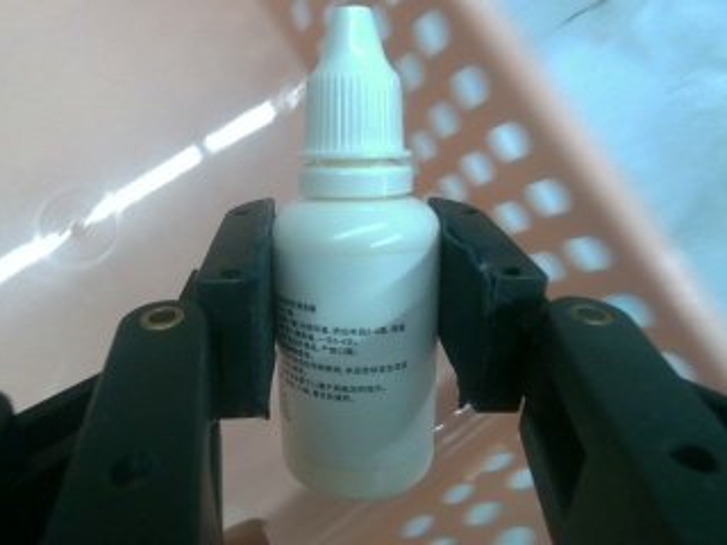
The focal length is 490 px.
farther from camera: the spot at pixel (391, 191) or the spot at pixel (121, 91)? Answer in a sentence. When the spot at pixel (391, 191) and the spot at pixel (121, 91) are compared by camera distance, the farther is the spot at pixel (121, 91).
If I'm looking through this camera, how far away is the spot at pixel (678, 119)? Give it in mm. Answer in a sentence. From the lens, the spot at pixel (678, 119) is about 204 mm away.
What is the Euclidean distance between the spot at pixel (678, 119) and the spot at pixel (391, 191)? Give it in mm. Answer in a sentence. The 3D distance between the spot at pixel (678, 119) and the spot at pixel (391, 191) comes to 166 mm.
How far is the spot at pixel (210, 200) away from the spot at pixel (725, 298)? Give it in mm. Answer in a sentence. The direct distance between the spot at pixel (210, 200) and the spot at pixel (725, 298) works out to 195 mm.
Kindly provide the distance between the spot at pixel (678, 64) and the spot at pixel (398, 191). Give it in mm. Answer in a sentence. A straight line from the spot at pixel (678, 64) to the spot at pixel (398, 191) would be 175 mm long.
Is the spot at pixel (398, 191) located more distant from the camera compared to the spot at pixel (725, 298)? Return a boolean. false
